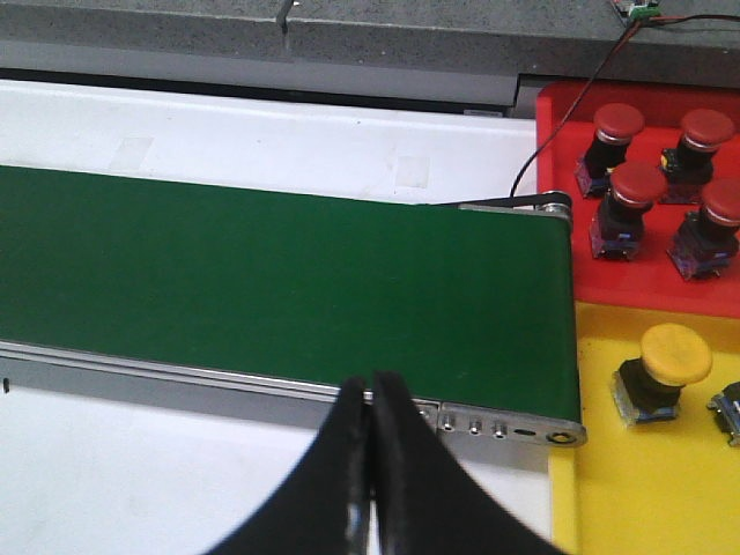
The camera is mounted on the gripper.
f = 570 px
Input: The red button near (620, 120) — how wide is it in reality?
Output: 3.5 centimeters
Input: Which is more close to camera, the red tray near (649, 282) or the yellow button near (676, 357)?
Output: The yellow button
